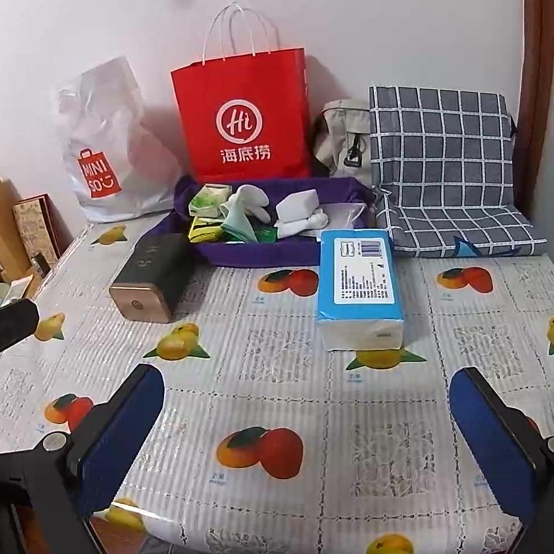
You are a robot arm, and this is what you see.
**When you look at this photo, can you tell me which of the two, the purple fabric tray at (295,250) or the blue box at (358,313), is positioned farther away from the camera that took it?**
The more distant is the purple fabric tray.

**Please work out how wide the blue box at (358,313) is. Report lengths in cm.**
Roughly 8.7cm.

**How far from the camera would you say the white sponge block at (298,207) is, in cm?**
Its depth is about 55.3cm.

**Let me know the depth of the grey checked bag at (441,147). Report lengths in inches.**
21.5in from the camera.

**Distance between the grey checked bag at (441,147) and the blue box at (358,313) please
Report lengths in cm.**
Estimated: 36.0cm.

